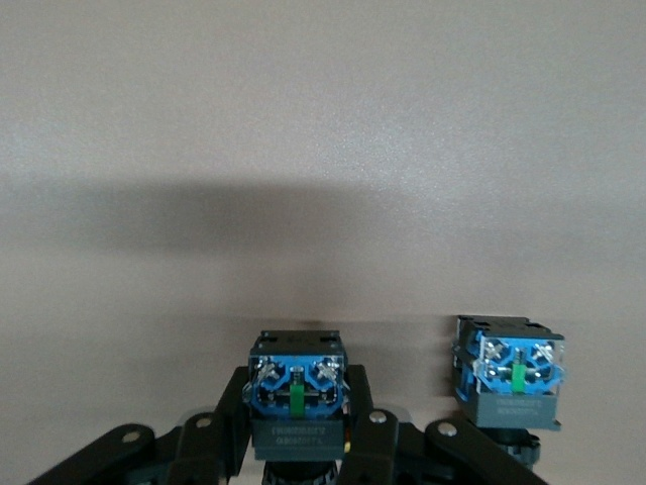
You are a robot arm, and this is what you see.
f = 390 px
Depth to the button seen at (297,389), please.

About 13cm.

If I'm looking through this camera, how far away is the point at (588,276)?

17cm.

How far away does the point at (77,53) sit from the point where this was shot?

16cm or so.

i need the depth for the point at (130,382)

Maybe 18cm.

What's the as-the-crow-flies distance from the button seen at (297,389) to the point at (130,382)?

9cm or so.

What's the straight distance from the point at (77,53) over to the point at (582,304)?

It comes to 24cm.

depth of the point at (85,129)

It's about 16cm away.

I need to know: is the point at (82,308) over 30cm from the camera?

No.

